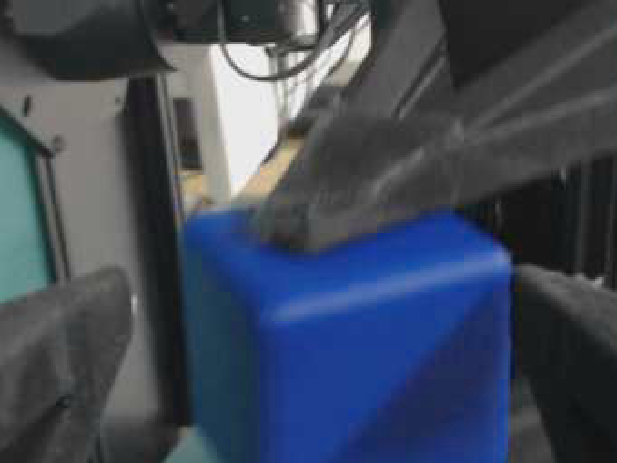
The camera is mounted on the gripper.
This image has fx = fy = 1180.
What distance is the block at pixel [350, 360] from the camera at, in centimeters? No need to be exact. The block at pixel [350, 360] lies at roughly 16 centimeters from the camera.
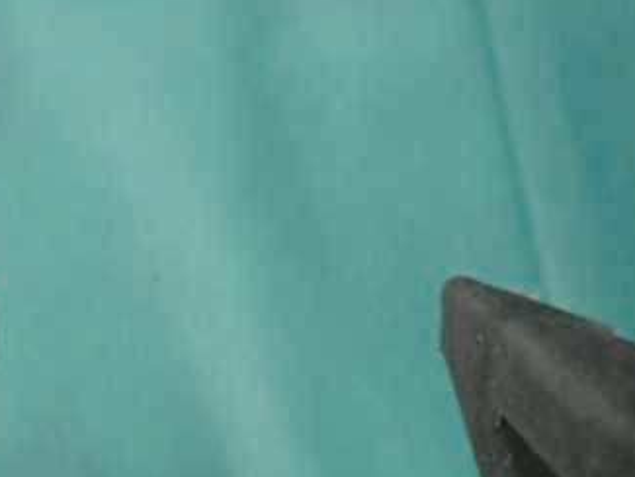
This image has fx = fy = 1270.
What distance is the surface at [243, 200] from the camera at, in centimeters? No need to be exact. The surface at [243, 200] lies at roughly 40 centimeters from the camera.
